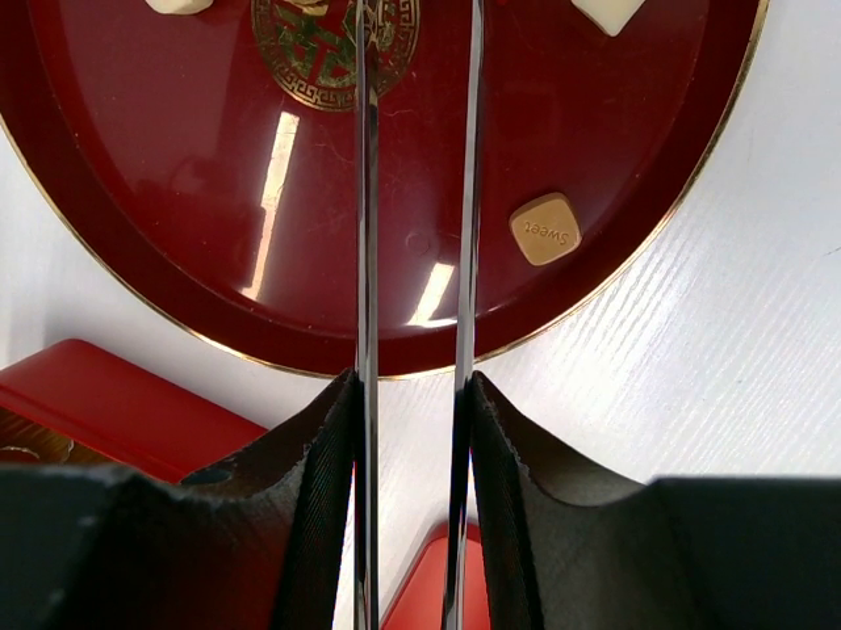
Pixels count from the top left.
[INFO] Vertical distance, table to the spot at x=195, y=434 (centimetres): 2.7
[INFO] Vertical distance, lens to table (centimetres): 22.5
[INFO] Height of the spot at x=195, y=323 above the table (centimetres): 2.3
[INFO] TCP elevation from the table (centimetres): 9.5
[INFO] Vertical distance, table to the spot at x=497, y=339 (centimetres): 2.2
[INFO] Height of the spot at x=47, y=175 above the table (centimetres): 2.2
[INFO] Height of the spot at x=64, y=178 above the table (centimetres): 1.8
